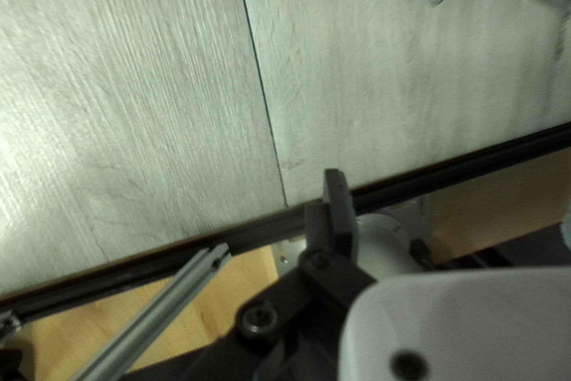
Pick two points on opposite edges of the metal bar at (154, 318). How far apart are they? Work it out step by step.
True size ≈ 2.4 cm
Opposite edges: (143, 307), (164, 328)
Size in pixels = √((164 − 143)² + (328 − 307)²) = 30 px
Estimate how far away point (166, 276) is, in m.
0.376
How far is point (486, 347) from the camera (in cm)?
7.0
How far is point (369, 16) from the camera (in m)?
0.328
